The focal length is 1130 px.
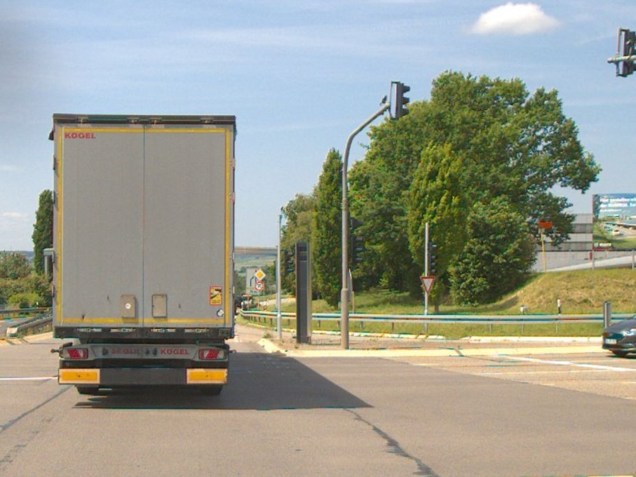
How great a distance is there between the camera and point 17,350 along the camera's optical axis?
32405 mm

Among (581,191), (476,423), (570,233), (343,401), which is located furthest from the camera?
(570,233)

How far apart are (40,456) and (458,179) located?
44552 millimetres

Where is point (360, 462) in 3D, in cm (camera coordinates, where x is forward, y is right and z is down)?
(1088, 40, 205)

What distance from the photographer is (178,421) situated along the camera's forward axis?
14628mm

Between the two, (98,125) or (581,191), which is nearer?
(98,125)

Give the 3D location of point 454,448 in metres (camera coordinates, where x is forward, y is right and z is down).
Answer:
(12.19, 1.45, 2.13)

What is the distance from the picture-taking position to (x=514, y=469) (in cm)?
1083

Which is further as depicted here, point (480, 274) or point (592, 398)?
point (480, 274)

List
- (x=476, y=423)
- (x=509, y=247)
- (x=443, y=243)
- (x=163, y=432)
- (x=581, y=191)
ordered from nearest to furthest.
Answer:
(x=163, y=432) → (x=476, y=423) → (x=443, y=243) → (x=509, y=247) → (x=581, y=191)

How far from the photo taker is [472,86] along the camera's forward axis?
2760 inches

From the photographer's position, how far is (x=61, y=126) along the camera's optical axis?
15103 millimetres

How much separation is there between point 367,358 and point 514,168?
136 feet

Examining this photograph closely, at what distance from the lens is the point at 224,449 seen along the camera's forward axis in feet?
37.9

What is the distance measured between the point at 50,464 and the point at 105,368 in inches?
221

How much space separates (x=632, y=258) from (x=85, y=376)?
5480 cm

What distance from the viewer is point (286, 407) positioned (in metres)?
16.4

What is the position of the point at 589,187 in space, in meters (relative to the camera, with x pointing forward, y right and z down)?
(68.76, 15.79, -2.78)

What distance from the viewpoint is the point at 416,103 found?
3082 inches

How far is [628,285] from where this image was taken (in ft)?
181

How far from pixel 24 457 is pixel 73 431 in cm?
221

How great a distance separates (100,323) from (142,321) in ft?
1.90
